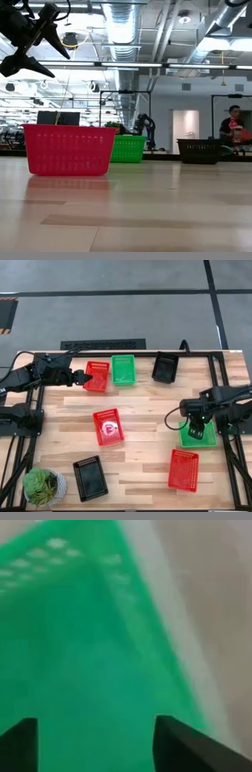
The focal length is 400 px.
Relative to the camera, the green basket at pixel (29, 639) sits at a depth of 18.4cm.
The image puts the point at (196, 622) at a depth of 18.4cm.
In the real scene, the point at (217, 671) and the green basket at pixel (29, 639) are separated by 8.8cm, point to point.
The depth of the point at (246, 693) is 19.2cm.
